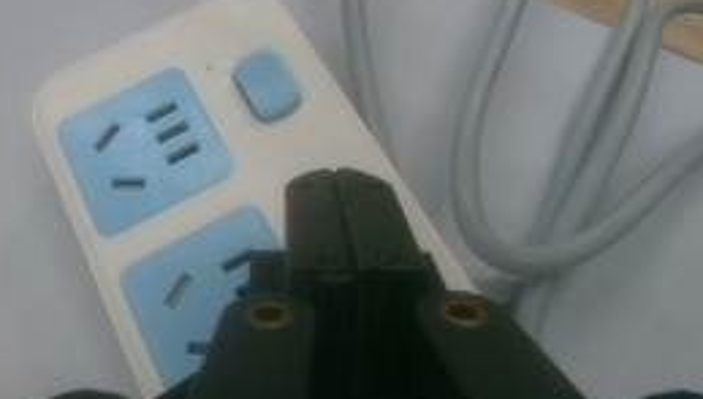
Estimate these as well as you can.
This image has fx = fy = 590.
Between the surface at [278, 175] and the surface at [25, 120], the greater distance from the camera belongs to the surface at [25, 120].
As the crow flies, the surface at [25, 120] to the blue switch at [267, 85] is 8.0 cm.
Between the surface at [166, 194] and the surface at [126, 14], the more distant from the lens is the surface at [126, 14].
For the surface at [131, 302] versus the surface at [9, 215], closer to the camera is the surface at [131, 302].
